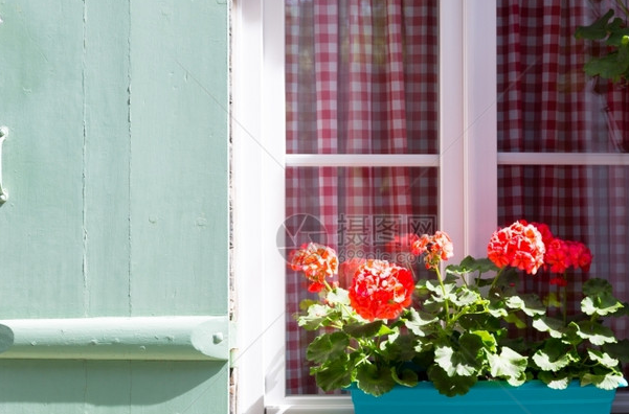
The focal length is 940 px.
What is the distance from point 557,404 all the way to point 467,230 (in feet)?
1.67

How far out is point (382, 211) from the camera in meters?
2.53

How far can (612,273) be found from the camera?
253 cm

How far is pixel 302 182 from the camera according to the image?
254 centimetres

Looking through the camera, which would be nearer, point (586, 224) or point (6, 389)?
point (6, 389)

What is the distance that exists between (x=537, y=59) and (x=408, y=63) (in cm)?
35

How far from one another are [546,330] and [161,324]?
36.1 inches

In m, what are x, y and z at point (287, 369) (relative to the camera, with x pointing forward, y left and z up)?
(2.51, 0.07, -0.43)

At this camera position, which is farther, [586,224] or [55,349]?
[586,224]

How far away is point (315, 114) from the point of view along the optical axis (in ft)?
8.39

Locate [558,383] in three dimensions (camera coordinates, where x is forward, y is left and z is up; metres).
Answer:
(2.19, -0.57, -0.42)

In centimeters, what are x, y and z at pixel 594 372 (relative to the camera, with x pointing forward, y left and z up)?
(224, -68, -40)

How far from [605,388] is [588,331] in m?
0.16

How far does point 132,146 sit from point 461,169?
0.87 meters

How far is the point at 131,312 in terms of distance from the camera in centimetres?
214

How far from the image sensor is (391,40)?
2.57 metres

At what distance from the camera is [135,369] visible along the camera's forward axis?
84.0 inches

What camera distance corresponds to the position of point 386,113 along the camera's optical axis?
257 cm

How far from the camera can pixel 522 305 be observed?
2268mm

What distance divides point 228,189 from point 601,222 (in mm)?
1050
